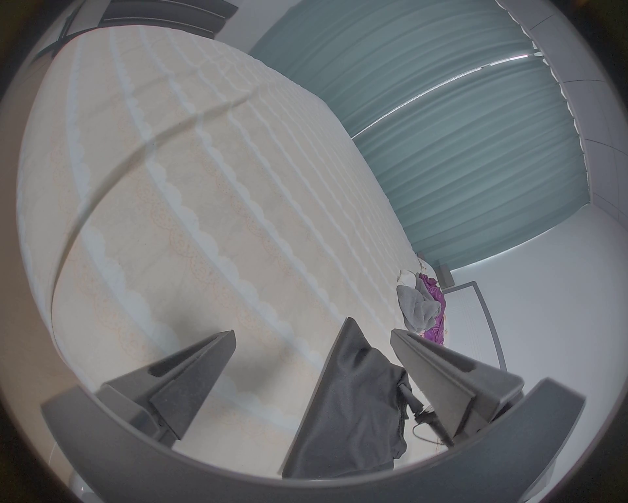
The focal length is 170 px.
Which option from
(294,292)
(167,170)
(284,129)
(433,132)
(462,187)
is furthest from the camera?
(462,187)

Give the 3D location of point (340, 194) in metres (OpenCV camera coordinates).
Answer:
(0.071, -0.147, 0.420)

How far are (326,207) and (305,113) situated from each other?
17.53 inches

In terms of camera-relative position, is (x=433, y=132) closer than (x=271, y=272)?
No

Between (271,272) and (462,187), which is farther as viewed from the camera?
(462,187)

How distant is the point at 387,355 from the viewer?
12.44 inches

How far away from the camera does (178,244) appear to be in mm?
116

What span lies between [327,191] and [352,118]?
1.372m

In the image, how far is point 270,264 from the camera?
0.182m

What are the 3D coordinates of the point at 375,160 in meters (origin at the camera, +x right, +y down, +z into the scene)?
(0.551, -0.811, 1.349)

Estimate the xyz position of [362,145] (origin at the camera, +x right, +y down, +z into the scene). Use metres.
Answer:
(0.435, -0.943, 1.319)

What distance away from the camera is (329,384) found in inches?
6.45

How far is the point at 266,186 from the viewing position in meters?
0.221

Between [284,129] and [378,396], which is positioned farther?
[284,129]

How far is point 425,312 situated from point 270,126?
26.36 inches

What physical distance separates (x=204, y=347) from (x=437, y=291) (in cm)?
75.3

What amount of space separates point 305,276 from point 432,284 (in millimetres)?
630

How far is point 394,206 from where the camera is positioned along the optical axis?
4.911ft

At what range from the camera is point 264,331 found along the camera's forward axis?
149 mm

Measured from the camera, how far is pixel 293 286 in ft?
0.647

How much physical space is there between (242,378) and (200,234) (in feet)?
0.423

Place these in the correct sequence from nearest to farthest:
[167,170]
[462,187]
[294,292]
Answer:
[167,170], [294,292], [462,187]

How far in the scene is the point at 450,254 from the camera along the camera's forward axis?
1492mm
